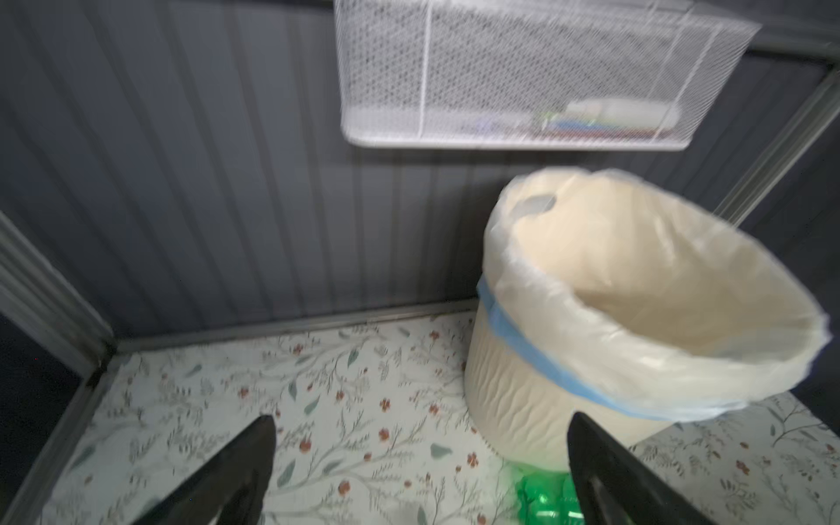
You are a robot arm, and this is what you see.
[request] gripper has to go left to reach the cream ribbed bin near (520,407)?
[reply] no
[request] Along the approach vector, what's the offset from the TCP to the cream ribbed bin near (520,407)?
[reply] Looking down the gripper's axis, the fingertips are behind the cream ribbed bin near (520,407) by 157 mm.
